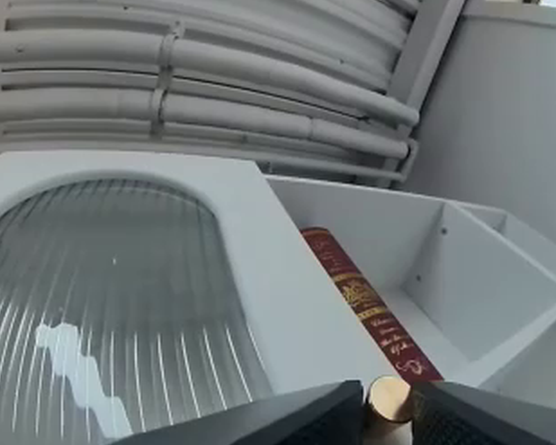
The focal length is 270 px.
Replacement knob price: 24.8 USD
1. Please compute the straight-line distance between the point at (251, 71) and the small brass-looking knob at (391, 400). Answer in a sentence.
The actual distance between the point at (251, 71) and the small brass-looking knob at (391, 400) is close to 91.3 centimeters.
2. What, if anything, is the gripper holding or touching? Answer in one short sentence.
The gripper's dark fingers are around a small round brass-coloured knob.
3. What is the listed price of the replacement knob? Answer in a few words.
24.8 USD
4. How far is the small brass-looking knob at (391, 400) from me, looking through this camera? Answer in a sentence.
From where the picture was taken, the small brass-looking knob at (391, 400) is about 8.6 centimeters away.
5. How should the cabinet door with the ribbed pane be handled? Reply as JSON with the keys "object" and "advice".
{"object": "white door with ribbed pane", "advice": "Move it slowly by its knob and avoid pressing on the pane."}
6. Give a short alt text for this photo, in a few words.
Gripper at a white cabinet with ribbed glass
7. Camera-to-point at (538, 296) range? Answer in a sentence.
From the lens, the point at (538, 296) is about 28.7 centimeters away.
